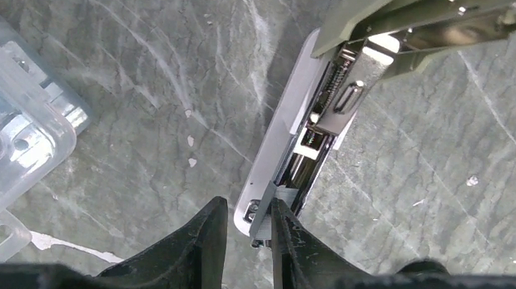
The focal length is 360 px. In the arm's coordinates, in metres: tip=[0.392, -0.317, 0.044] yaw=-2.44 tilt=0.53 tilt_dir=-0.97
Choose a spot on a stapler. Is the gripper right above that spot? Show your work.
Stapler: at (429, 7)
Spot straight below the gripper: (248, 197)
Offset right in the image ≈ 0.048 m
Offset up in the image ≈ 0.074 m
Image right, in the arm's axes = (cos(yaw), sin(yaw)) = (cos(-2.44), sin(-2.44)) = (-0.764, -0.645)
Image up, in the arm's axes = (-sin(yaw), cos(yaw)) = (0.645, -0.764)
Move = offset right × image right + offset up × image up = 0.048 × (-0.764, -0.645) + 0.074 × (0.645, -0.764) = (0.011, -0.087) m
Target = tip + move = (0.392, -0.317) + (0.011, -0.087) = (0.403, -0.404) m
Length of the move = √(0.011² + (-0.087)²) = 0.088 m
Lined up (within 0.02 m)? 0.088 ≥ 0.02, so no
